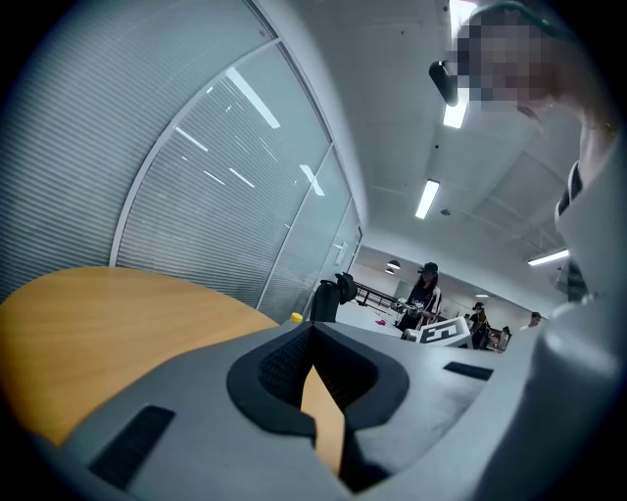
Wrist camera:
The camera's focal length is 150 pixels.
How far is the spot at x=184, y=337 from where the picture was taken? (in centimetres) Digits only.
32.5
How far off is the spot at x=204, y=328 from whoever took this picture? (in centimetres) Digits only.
41.5
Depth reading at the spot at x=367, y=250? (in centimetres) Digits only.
429.5
